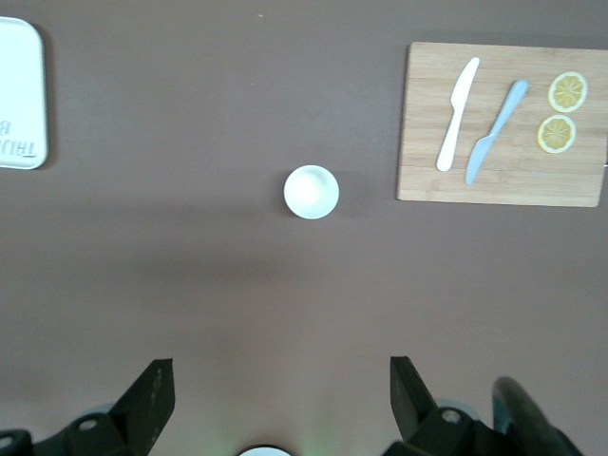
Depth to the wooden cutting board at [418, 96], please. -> Roughly 56.4 cm
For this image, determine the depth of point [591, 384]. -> Roughly 67.3 cm
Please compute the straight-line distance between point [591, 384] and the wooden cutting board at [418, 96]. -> Roughly 61.5 cm
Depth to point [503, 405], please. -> Roughly 11.2 cm
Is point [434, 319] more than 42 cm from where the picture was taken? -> Yes
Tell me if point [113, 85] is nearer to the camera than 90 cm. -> Yes
